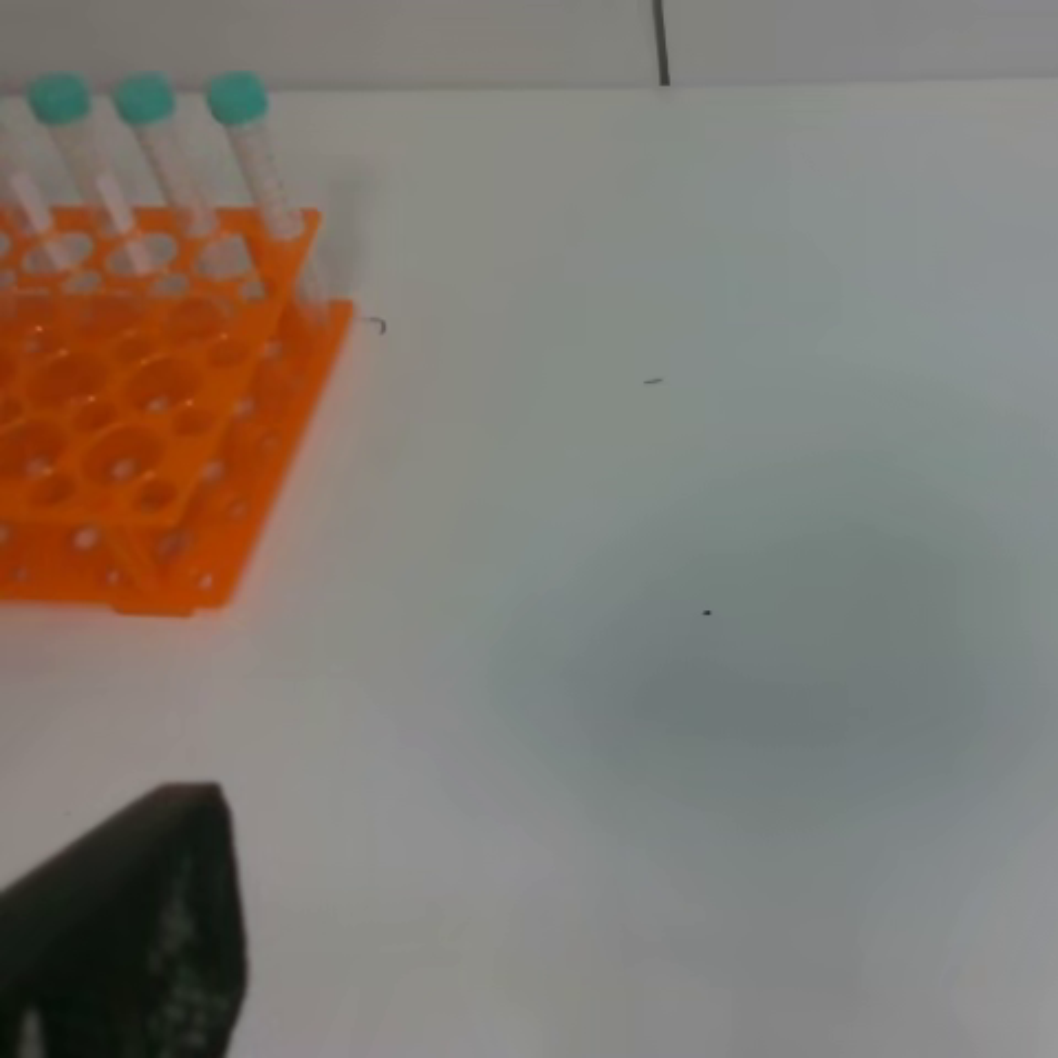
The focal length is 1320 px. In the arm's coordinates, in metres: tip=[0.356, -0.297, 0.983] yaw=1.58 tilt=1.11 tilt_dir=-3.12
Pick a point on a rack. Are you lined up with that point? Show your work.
Rack: pixel (131, 439)
Where the gripper would land if lowered straight down: below the image
Error right in the image ≈ -0.211 m
Error up in the image ≈ 0.288 m
Image right, in the arm's axes = (cos(yaw), sin(yaw)) = (cos(1.58), sin(1.58)) = (-0.009, 1.000)
Image up, in the arm's axes = (-sin(yaw), cos(yaw)) = (-1.000, -0.009)
Move = error right × image right + error up × image up = -0.211 × (-0.009, 1.000) + 0.288 × (-1.000, -0.009) = (-0.286, -0.214) m
Goal = tip + move = (0.356, -0.297) + (-0.286, -0.214) = (0.070, -0.511) m
Distance to move = √((-0.286)² + (-0.214)²) = 0.357 m
Lined up (within 0.02 m)? 0.357 ≥ 0.02, so no
